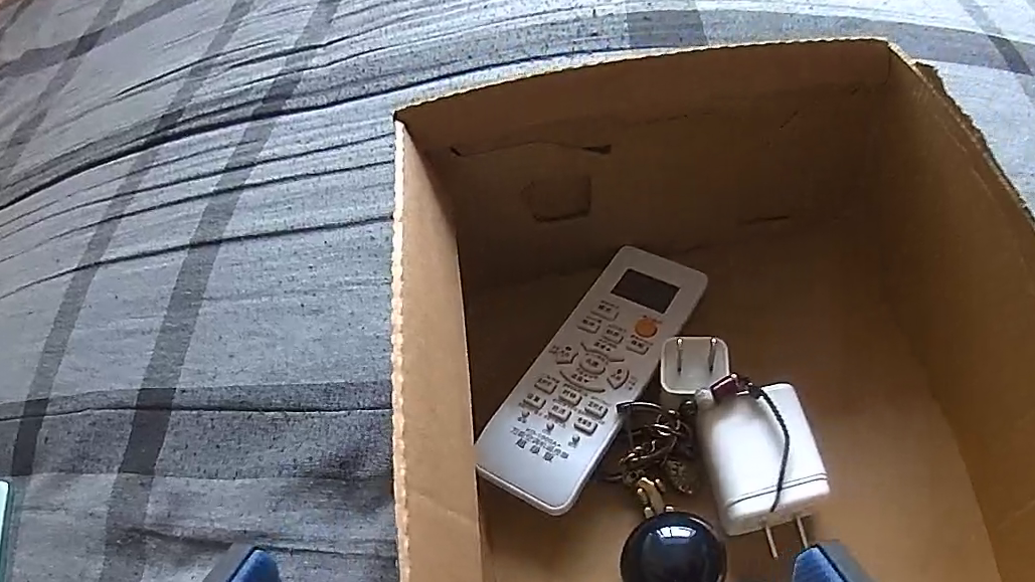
Measure the grey checked cover at pixel (109, 276) to the white remote at pixel (544, 439), straight line. Report lengths in mm. Reply in plain English. Answer: Straight line: 339 mm.
width of the white remote at pixel (544, 439) in mm? Reply in plain English. Answer: It measures about 44 mm.
Which of the black knob at pixel (673, 557) and the grey checked cover at pixel (109, 276) is the camera farther from? Reply in plain English. Answer: The grey checked cover is farther.
Give me the depth of the white remote at pixel (544, 439). Report lengths in mm. Reply in plain English. Answer: Its depth is about 242 mm.
